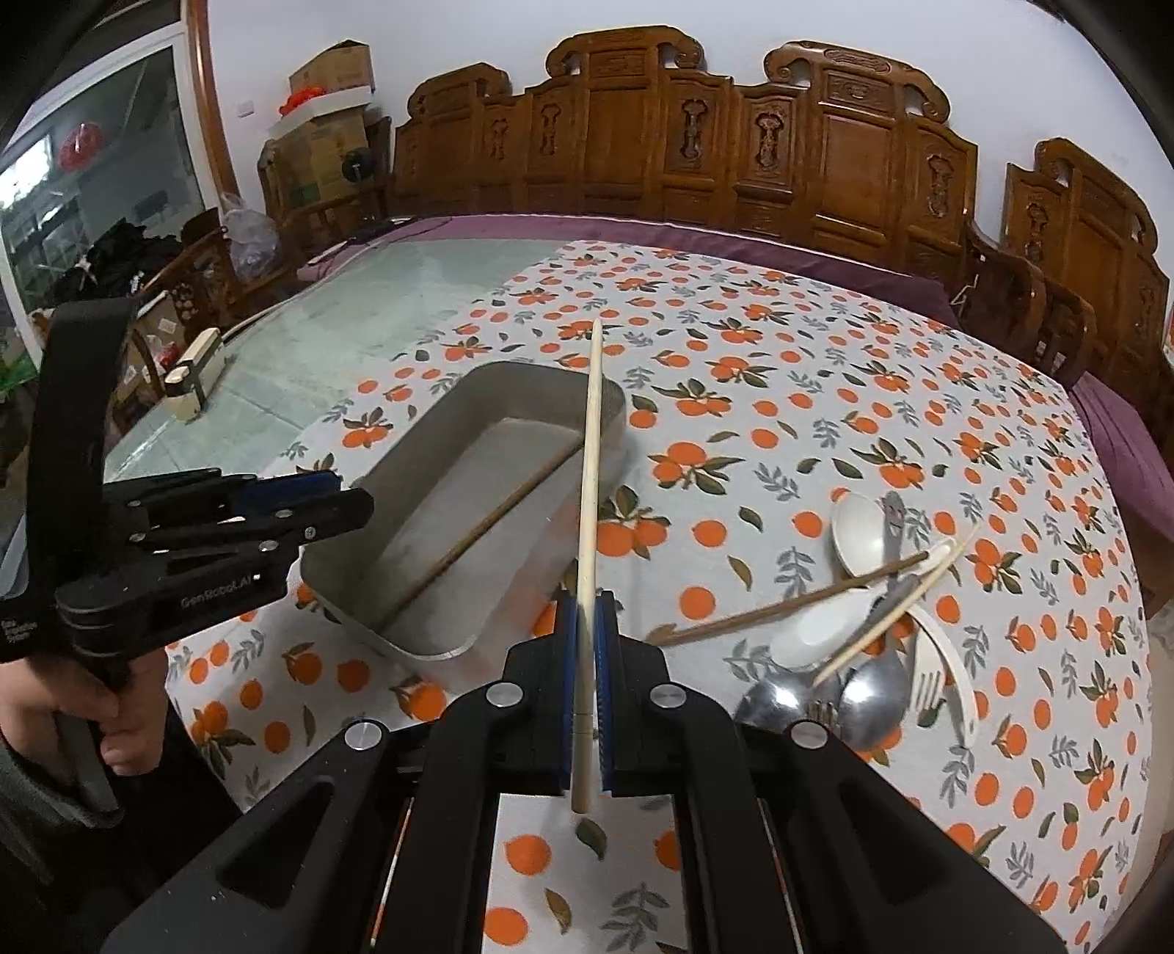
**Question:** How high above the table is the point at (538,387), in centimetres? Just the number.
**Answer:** 3.6

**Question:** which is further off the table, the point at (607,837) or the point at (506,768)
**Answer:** point at (506,768)

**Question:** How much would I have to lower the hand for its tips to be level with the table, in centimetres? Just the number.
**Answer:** 10.2

